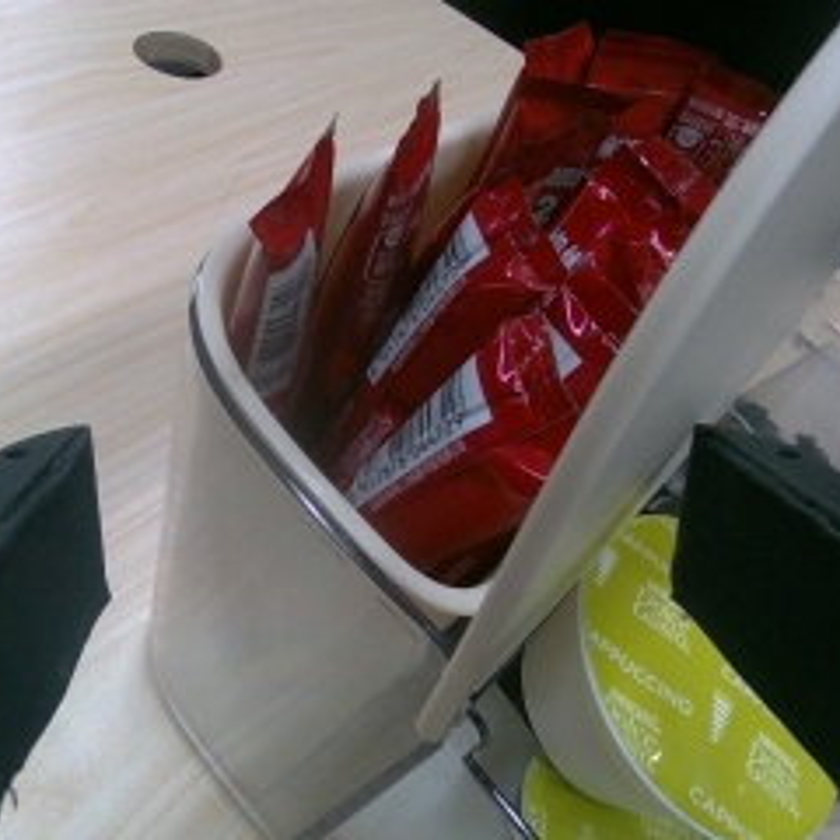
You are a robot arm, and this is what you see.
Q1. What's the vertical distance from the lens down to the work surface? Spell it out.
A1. twenty-two centimetres

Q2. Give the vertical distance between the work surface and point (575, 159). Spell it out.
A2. fourteen centimetres

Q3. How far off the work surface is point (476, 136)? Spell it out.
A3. fourteen centimetres

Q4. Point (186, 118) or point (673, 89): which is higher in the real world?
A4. point (673, 89)

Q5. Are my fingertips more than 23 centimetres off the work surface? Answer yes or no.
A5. no

